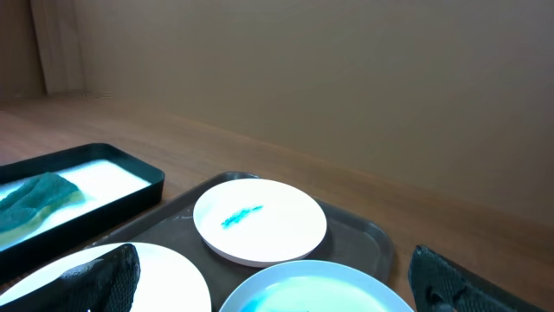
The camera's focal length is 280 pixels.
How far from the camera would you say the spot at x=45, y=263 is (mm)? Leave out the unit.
297
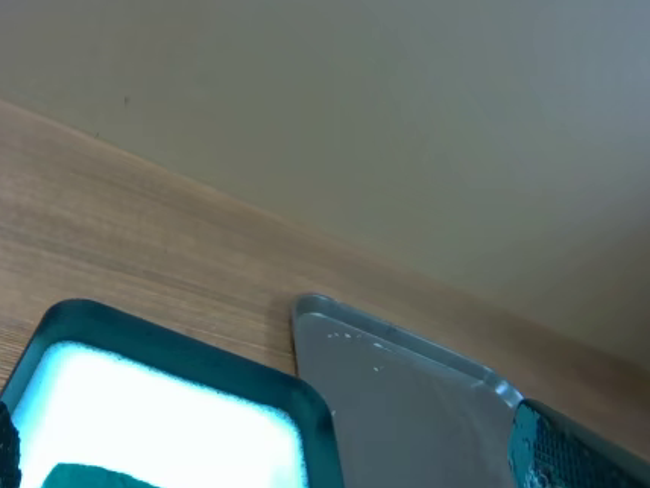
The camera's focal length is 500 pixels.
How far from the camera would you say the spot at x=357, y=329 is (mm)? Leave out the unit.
515
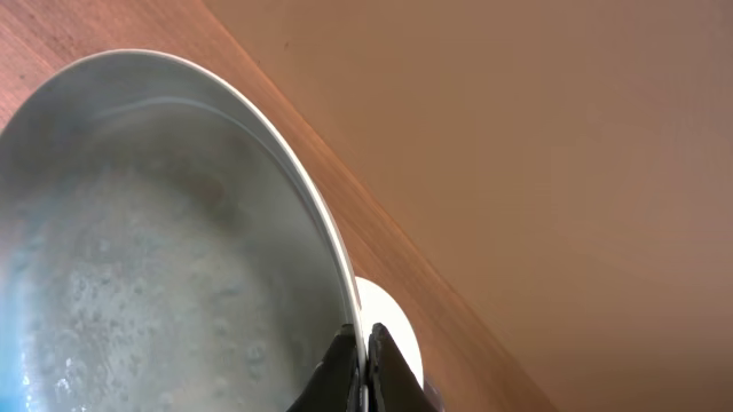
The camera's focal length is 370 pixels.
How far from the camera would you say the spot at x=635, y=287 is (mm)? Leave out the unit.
535
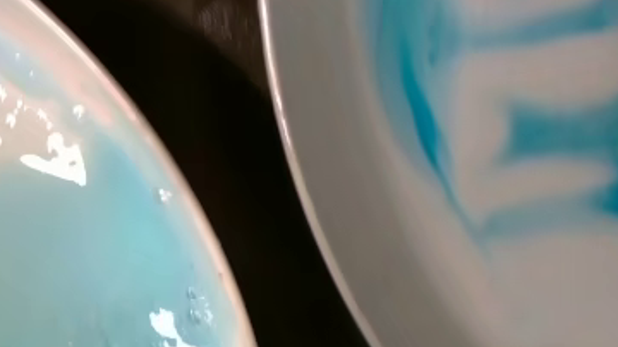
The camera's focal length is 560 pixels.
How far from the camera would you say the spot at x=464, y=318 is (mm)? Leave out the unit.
95
